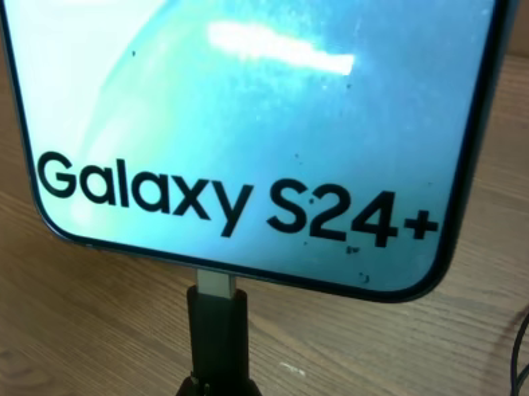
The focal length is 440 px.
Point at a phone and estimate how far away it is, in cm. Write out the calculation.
Position in the image: (249, 121)
Edges: (26, 151), (478, 151)
Span in pixels = 478 − 26 = 452 px
Real span ≈ 7.2 cm
Depth = focal length × real span ÷ span in pixels = 440 × 7.2 ÷ 452 = 7.0 cm
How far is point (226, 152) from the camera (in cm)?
6.7
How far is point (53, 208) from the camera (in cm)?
8.1
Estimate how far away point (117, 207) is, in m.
0.08
